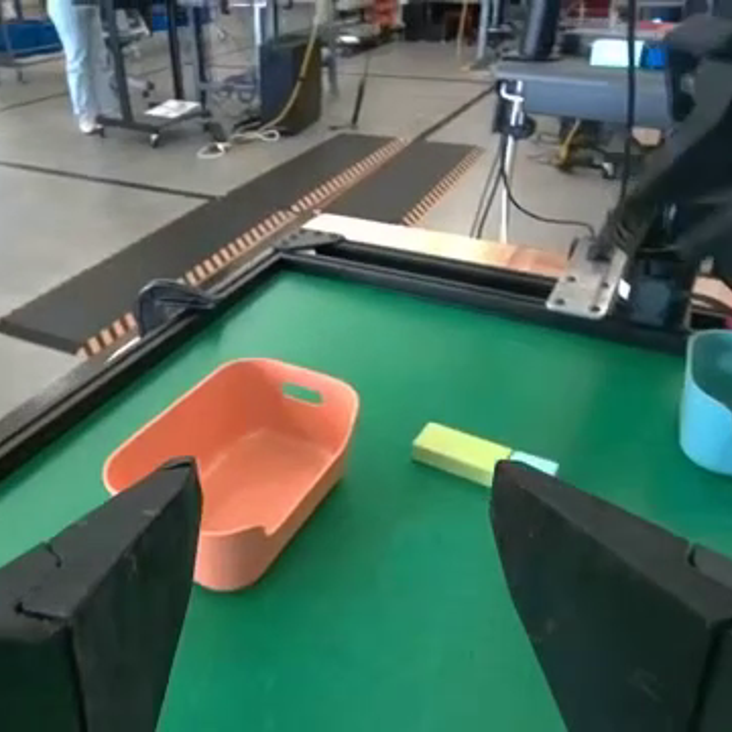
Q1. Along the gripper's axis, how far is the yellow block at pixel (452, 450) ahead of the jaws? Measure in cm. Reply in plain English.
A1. The forward offset of the yellow block at pixel (452, 450) from the gripper's fingertips along the gripper's pointing direction is 31 centimetres.

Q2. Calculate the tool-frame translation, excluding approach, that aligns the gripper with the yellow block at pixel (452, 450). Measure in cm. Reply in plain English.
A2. The sideways and vertical offset from the gripper's axis to the yellow block at pixel (452, 450) is 10 centimetres right and 15 centimetres down.

